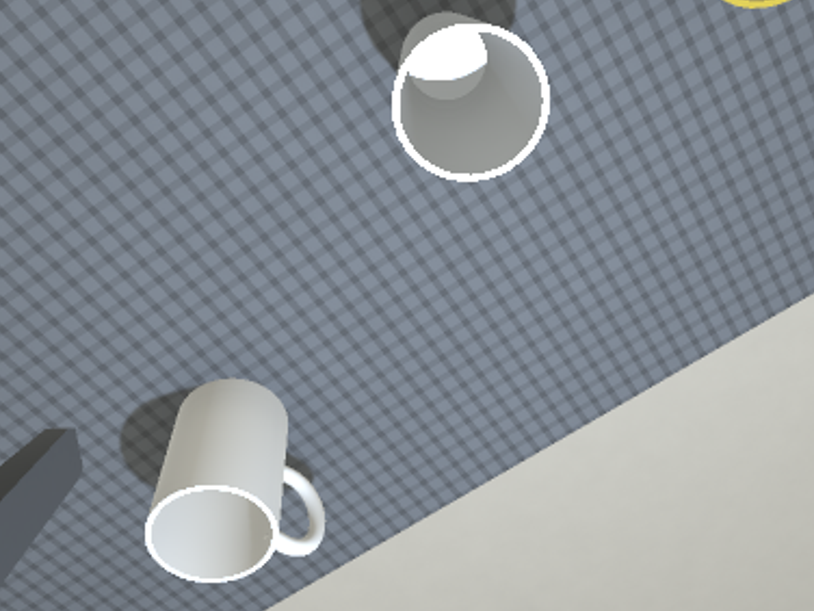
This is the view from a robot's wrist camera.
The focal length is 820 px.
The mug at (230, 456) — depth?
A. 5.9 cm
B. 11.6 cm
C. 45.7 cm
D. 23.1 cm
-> C
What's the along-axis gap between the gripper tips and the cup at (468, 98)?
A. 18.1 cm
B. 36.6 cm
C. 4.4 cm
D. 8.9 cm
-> B
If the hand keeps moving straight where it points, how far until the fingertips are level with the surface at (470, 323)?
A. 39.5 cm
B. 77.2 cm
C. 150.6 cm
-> A
